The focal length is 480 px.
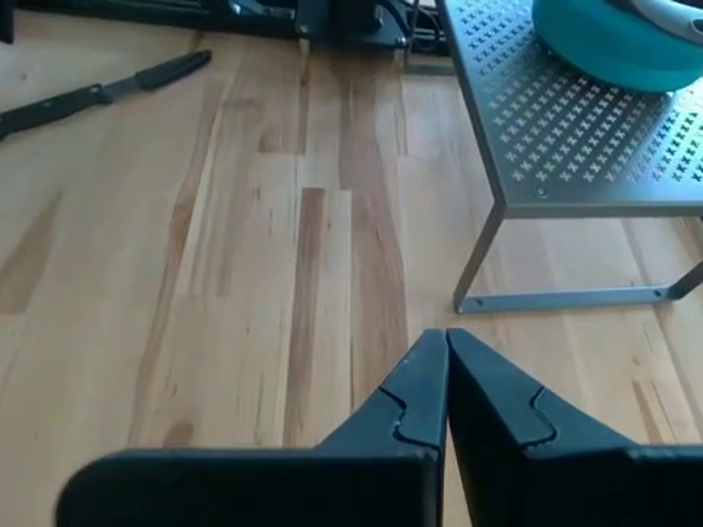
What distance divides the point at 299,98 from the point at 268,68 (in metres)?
0.057

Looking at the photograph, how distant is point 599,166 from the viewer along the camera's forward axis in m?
0.286

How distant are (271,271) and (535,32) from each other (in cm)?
28.2

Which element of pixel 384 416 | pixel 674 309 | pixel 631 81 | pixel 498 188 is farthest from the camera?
pixel 674 309

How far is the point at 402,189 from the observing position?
44.6 centimetres

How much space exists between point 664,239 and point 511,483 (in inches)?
18.74

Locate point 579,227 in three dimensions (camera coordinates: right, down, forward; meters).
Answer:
(0.220, -0.035, 0.436)

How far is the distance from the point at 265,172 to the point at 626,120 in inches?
11.81

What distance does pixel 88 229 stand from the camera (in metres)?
0.399

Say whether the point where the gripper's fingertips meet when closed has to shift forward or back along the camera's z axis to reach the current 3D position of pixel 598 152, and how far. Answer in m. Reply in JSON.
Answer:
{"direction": "forward", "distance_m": 0.186}

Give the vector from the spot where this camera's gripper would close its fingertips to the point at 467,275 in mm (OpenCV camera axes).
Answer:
(63, -10, 234)

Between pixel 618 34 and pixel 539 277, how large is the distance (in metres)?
0.199

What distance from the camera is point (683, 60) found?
0.280 m

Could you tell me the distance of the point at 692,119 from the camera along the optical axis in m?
0.320

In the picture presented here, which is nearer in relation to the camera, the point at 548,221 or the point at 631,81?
the point at 631,81

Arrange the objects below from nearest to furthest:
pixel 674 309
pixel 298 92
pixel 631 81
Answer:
pixel 631 81, pixel 674 309, pixel 298 92

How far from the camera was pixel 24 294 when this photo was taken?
0.365 meters

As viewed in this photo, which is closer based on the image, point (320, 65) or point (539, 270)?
point (539, 270)

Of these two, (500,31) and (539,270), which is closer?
(500,31)

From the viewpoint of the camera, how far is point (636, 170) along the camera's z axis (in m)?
0.286

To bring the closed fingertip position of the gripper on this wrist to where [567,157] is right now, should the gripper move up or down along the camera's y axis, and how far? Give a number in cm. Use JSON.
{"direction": "up", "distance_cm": 8.6}

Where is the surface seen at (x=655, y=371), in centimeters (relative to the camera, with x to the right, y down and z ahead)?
(24.8, 8.8, 36.0)

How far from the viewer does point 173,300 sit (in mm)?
370

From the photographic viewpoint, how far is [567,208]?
10.58 inches

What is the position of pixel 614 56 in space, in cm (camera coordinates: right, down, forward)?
(17.6, -13.9, 29.8)

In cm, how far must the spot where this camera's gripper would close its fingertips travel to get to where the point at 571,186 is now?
21.1

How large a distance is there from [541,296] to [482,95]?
176mm
